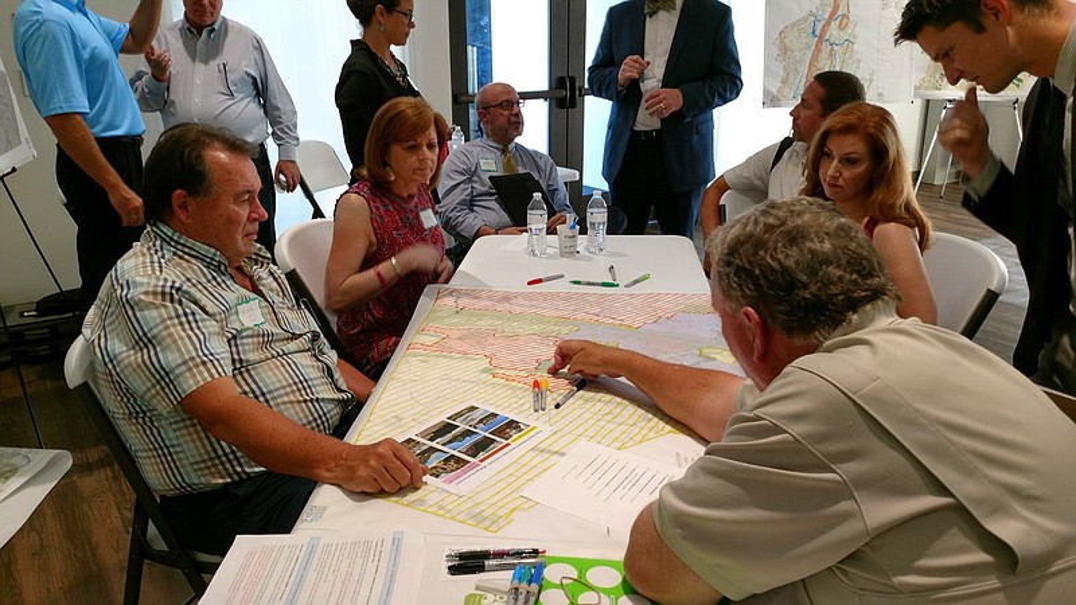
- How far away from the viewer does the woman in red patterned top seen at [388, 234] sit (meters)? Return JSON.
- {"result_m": 2.70}
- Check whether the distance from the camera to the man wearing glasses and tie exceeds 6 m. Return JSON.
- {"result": false}
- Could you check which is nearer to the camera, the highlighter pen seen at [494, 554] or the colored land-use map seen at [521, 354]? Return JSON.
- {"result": "highlighter pen"}
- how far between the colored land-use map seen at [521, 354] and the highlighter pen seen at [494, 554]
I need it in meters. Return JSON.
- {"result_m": 0.70}
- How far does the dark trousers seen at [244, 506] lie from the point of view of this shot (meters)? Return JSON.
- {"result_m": 1.92}
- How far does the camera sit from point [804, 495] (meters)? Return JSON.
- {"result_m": 1.29}
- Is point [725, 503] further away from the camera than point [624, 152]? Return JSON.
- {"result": false}
